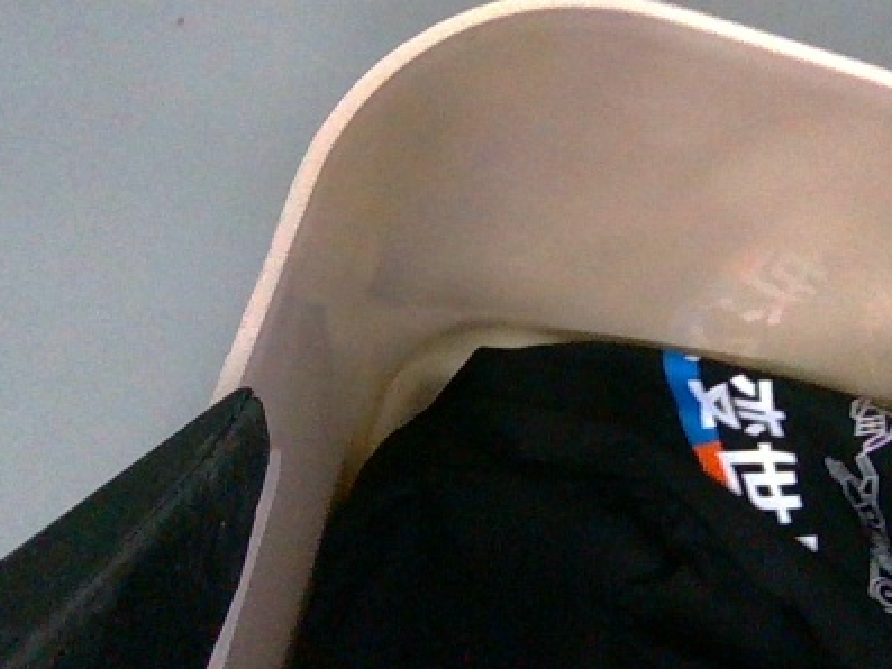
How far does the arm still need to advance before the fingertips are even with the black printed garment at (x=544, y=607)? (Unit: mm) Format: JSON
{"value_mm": 111}

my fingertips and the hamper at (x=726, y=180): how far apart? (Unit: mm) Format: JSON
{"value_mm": 111}

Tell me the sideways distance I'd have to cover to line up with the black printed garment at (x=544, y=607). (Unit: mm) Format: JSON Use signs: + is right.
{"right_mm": -9}

